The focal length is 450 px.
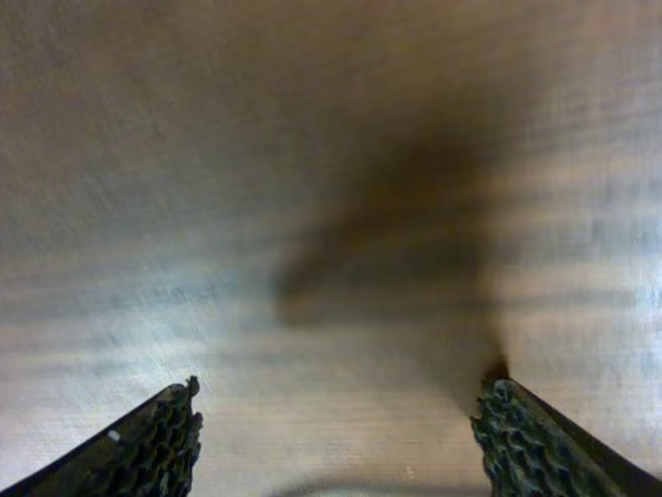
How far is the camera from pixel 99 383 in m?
0.135

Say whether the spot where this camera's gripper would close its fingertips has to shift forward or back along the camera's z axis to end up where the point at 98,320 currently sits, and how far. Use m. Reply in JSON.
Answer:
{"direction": "forward", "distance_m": 0.028}

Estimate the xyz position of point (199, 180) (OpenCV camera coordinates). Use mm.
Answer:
(-27, -14, 94)

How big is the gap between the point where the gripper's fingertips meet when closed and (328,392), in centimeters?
1.4

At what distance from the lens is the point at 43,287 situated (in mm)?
124

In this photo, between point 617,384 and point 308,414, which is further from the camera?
point 308,414

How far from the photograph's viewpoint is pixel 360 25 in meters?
0.072

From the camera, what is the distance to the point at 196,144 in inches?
3.57

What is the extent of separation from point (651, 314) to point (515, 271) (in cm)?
2.5

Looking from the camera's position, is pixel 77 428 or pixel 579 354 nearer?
pixel 579 354

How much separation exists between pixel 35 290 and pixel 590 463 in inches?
5.37

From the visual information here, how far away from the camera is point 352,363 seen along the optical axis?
0.103 m

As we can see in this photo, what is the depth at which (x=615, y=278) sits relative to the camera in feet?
0.251

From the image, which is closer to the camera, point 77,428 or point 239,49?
point 239,49

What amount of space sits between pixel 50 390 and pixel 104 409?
0.020 m

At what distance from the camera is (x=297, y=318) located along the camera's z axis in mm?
102

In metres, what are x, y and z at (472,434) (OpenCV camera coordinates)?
(0.032, 0.042, 0.101)

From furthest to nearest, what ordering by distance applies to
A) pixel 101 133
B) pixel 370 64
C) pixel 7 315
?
pixel 7 315 → pixel 101 133 → pixel 370 64

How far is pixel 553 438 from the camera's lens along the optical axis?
0.225 feet

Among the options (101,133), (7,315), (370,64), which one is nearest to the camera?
(370,64)

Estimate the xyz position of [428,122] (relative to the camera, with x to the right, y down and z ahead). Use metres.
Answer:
(0.017, -0.021, 0.075)

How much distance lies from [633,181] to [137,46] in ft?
0.298

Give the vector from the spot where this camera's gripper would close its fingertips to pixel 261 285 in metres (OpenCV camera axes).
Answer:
(-0.018, -0.026, 0.006)

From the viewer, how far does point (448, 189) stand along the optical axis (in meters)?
0.079

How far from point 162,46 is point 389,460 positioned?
0.349 ft

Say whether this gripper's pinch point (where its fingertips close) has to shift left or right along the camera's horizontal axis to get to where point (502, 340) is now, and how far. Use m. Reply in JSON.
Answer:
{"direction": "right", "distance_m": 0.032}
